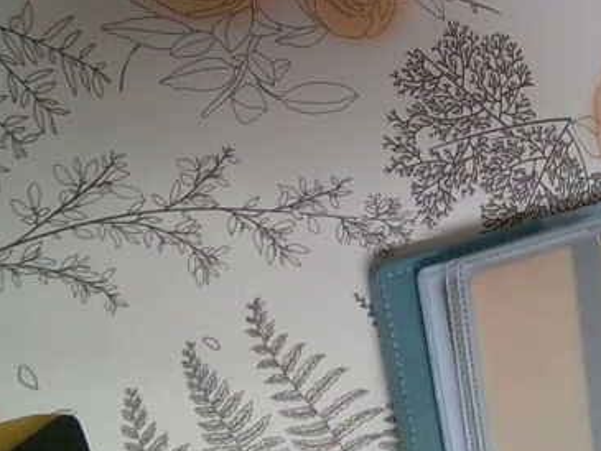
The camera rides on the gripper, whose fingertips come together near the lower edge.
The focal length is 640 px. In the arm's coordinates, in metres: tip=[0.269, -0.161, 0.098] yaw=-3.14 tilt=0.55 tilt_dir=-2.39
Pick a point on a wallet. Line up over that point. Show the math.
Wallet: at (568, 353)
Going straight down, the gripper lands at: (266, 312)
Error right in the image ≈ 0.092 m
Error up in the image ≈ -0.022 m
Image right, in the arm's axes = (cos(yaw), sin(yaw)) = (cos(-3.14), sin(-3.14)) = (-1.000, -0.002)
Image up, in the arm's axes = (-sin(yaw), cos(yaw)) = (0.002, -1.000)
Move = error right * image right + error up * image up = 0.092 * (-1.000, -0.002) + (-0.022) * (0.002, -1.000) = (-0.092, 0.022) m
Goal = tip + move = (0.269, -0.161) + (-0.092, 0.022) = (0.177, -0.139) m
Length of the move = sqrt((-0.092)^2 + 0.022^2) = 0.095 m
Lined up to begin with (within 0.02 m)? 0.095 >= 0.02, so no
